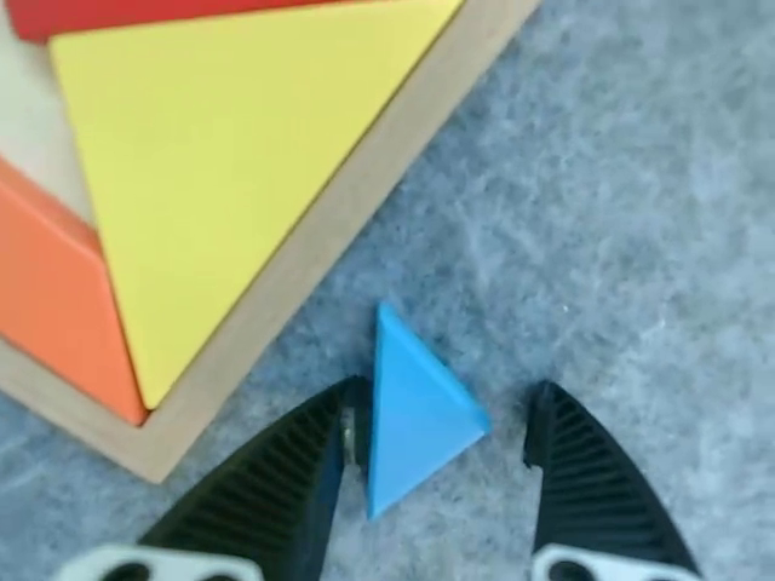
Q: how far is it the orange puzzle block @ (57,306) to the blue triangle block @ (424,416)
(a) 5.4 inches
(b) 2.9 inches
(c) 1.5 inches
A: b
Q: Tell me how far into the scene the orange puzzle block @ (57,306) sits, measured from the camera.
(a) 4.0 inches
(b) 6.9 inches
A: a
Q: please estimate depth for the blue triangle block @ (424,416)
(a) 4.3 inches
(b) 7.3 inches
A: a
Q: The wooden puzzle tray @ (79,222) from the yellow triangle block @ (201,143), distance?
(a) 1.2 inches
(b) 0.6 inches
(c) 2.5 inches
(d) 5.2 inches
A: a
